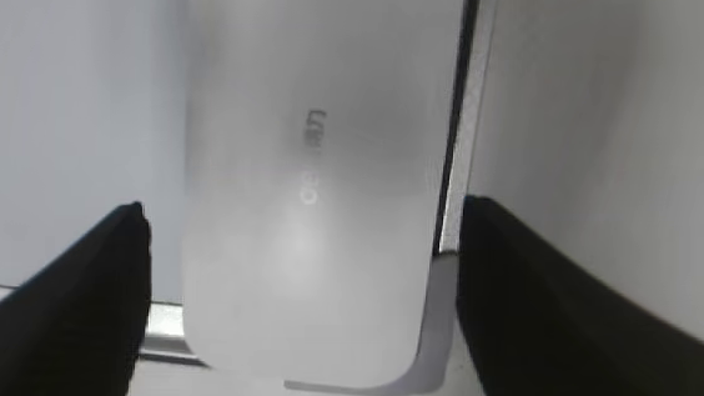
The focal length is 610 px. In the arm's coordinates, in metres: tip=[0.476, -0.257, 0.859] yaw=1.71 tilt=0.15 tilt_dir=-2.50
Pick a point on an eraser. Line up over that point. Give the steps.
Eraser: pixel (323, 113)
Spot straight below the gripper: (308, 179)
Error right in the picture ~ 0.004 m
Error up in the picture ~ 0.017 m
Picture right, in the arm's axes = (cos(yaw), sin(yaw)) = (cos(1.71), sin(1.71)) = (-0.139, 0.990)
Picture up, in the arm's axes = (-sin(yaw), cos(yaw)) = (-0.990, -0.139)
Move = error right * picture right + error up * picture up = 0.004 * (-0.139, 0.990) + 0.017 * (-0.990, -0.139) = (-0.017, 0.002) m
Target = tip + move = (0.476, -0.257) + (-0.017, 0.002) = (0.459, -0.255) m
Length of the move = sqrt((-0.017)**2 + 0.002**2) = 0.017 m
Lined up already (within 0.02 m)? 0.017 < 0.02, so yes
